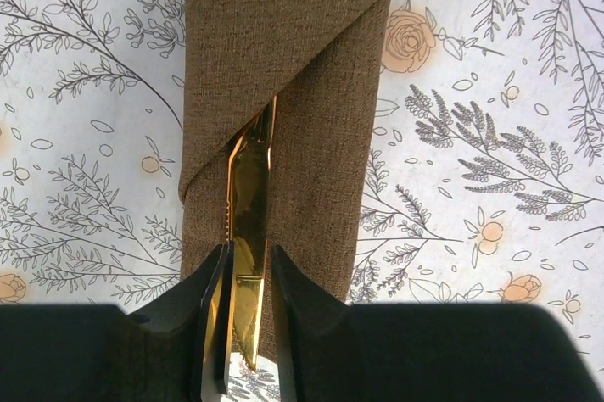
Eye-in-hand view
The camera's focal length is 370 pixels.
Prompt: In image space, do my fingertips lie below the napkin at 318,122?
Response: Yes.

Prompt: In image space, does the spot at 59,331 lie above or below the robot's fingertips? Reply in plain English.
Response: In the 2D image, the spot at 59,331 is below the robot's fingertips.

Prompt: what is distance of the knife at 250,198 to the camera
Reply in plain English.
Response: About 0.169 meters from the camera.

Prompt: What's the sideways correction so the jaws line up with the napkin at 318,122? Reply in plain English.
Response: Estimate: 0.030 meters right.

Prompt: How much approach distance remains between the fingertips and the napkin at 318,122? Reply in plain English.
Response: About 0.049 meters.

